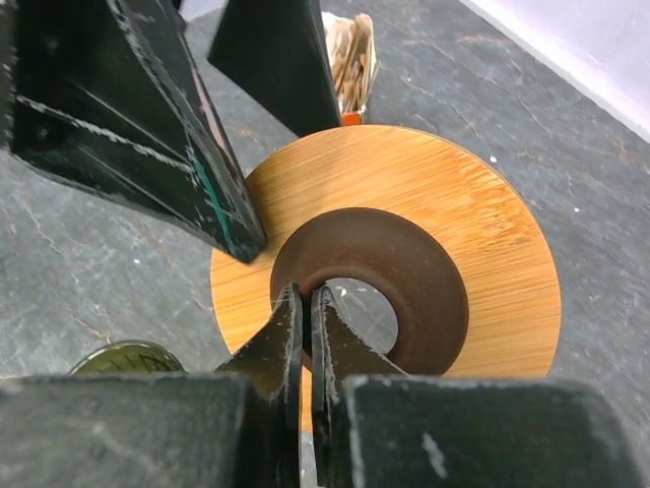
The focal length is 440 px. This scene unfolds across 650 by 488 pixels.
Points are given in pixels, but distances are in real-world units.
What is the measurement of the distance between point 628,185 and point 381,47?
34.2cm

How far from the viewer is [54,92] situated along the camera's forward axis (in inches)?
4.68

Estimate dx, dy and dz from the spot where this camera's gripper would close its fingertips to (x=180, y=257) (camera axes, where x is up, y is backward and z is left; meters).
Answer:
(0.003, -0.306, 0.146)

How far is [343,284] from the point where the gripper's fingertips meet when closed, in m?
0.278

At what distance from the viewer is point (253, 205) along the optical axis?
140mm

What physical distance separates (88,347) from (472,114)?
1.590 ft

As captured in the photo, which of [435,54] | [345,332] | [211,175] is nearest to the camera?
[345,332]

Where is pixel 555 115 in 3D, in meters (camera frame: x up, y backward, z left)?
(0.147, -0.508, -0.264)

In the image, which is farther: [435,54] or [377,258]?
[435,54]

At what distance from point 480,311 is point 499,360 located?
0.017 metres

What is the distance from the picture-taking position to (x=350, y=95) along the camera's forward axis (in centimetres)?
37.0

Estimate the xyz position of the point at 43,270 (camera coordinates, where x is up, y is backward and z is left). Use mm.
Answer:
(-29, -462, 304)

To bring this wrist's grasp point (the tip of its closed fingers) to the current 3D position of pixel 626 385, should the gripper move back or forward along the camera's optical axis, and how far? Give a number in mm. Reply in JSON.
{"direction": "forward", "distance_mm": 209}

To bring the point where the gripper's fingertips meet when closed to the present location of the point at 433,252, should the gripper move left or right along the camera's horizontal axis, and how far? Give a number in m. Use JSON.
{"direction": "right", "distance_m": 0.039}

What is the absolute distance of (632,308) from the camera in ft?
1.278

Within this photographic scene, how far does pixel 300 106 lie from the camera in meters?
0.203

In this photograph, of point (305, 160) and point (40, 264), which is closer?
point (305, 160)

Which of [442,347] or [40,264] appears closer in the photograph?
[442,347]

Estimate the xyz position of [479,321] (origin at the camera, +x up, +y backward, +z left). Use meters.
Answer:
(-0.024, -0.135, -0.047)

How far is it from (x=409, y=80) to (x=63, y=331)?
1.598 feet

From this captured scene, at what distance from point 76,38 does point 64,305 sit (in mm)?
401

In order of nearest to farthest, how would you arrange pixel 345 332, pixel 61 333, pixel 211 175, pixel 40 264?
pixel 345 332, pixel 211 175, pixel 61 333, pixel 40 264

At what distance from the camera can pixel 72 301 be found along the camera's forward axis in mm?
440

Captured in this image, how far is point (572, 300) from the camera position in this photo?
0.398m

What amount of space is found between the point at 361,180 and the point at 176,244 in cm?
36.7

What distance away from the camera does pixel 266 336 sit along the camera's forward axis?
0.098 meters

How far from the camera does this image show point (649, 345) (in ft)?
1.223
